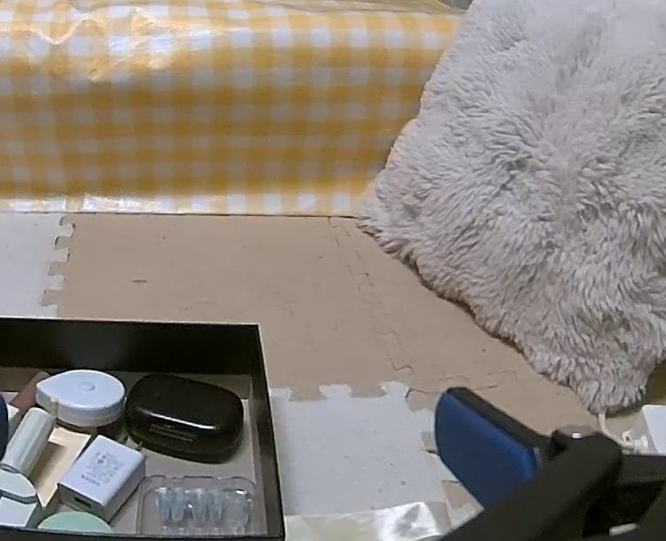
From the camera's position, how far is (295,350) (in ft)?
1.775

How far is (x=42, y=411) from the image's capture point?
14.71 inches

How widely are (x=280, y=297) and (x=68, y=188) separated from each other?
0.274m

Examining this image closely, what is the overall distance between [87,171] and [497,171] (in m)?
0.416

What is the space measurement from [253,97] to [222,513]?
41.7cm

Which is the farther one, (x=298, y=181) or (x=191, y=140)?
(x=298, y=181)

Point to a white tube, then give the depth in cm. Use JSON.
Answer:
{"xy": [28, 436], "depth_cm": 35.6}

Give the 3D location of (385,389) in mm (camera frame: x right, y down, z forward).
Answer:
(42, 93, 516)

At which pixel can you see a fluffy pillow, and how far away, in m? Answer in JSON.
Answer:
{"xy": [588, 145], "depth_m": 0.498}

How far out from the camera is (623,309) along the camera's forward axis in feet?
1.636

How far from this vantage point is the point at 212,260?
0.642 metres

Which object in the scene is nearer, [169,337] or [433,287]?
[169,337]

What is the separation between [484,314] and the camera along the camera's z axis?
22.95 inches

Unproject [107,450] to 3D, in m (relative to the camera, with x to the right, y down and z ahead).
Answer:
(-0.136, 0.114, 0.385)

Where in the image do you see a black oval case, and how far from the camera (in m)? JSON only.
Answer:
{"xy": [184, 418], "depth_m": 0.413}

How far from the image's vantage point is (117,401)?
41.4cm

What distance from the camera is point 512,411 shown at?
50.9cm

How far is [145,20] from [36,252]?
25.3cm

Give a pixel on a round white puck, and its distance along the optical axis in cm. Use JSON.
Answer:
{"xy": [84, 395], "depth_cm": 40.8}

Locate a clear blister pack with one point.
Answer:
[200,504]

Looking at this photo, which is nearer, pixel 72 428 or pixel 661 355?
pixel 72 428

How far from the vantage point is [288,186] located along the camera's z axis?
0.734 metres

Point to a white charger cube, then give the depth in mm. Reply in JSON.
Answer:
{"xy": [102, 473], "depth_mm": 370}
